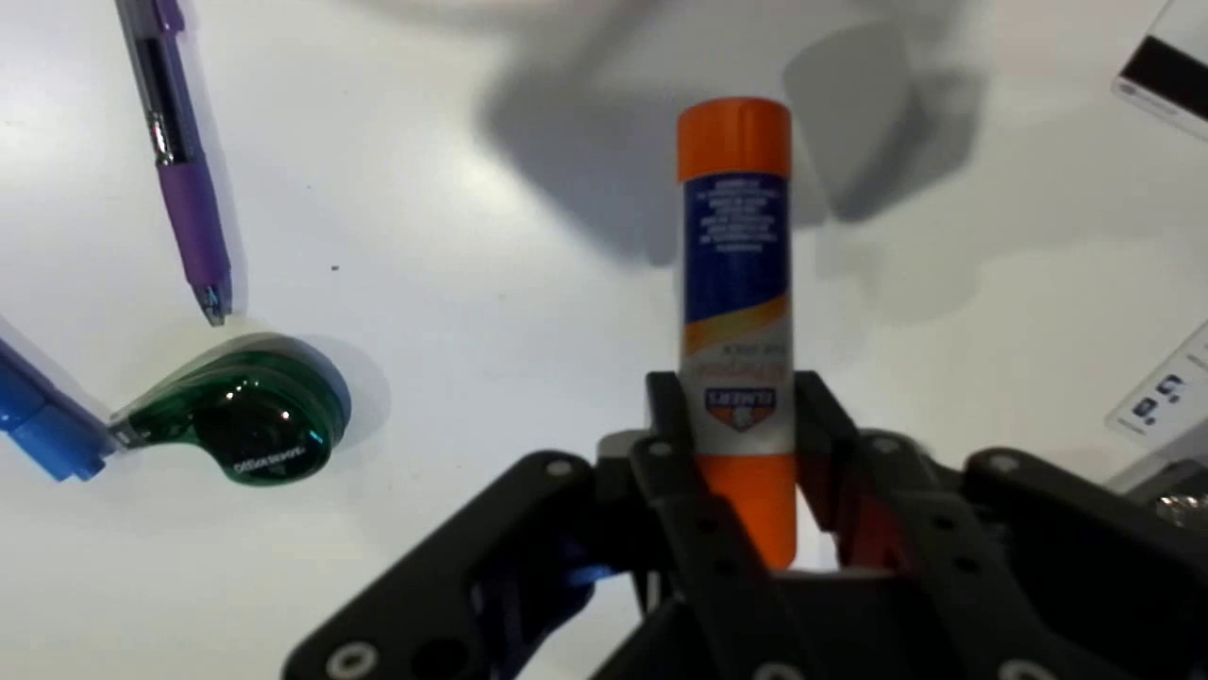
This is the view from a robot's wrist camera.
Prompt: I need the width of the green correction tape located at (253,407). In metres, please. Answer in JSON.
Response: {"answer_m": 0.042}

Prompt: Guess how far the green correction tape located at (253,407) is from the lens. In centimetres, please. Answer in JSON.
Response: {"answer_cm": 23.3}

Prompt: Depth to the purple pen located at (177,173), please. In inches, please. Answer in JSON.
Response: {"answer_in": 8.2}

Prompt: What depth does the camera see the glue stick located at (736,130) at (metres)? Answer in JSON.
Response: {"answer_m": 0.155}

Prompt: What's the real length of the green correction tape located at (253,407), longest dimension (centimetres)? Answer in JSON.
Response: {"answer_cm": 6.1}

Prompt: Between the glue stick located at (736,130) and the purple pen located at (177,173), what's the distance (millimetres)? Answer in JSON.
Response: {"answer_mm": 167}

